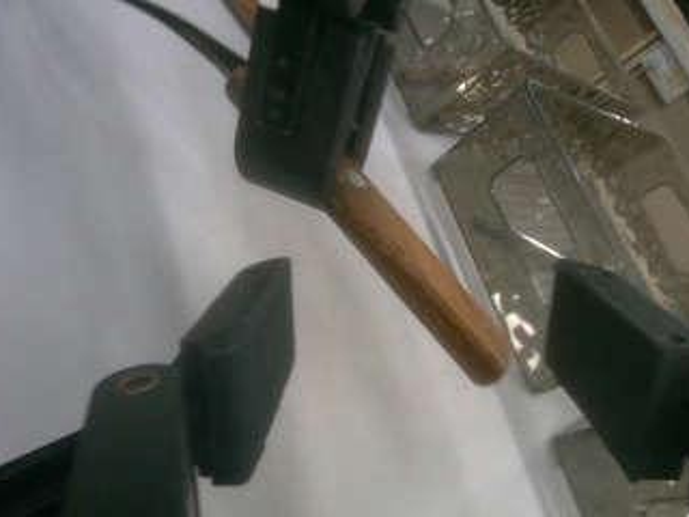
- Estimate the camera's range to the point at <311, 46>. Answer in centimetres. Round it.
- 9 centimetres, roughly.
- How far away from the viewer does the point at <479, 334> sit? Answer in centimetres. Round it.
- 11 centimetres, roughly.
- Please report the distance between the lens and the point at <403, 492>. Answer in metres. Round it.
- The depth is 0.18 metres.
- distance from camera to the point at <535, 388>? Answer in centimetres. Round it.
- I'd say 25 centimetres.
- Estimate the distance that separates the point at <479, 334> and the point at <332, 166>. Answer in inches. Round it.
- Approximately 2 inches.
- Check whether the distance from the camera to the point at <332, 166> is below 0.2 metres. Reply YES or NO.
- YES
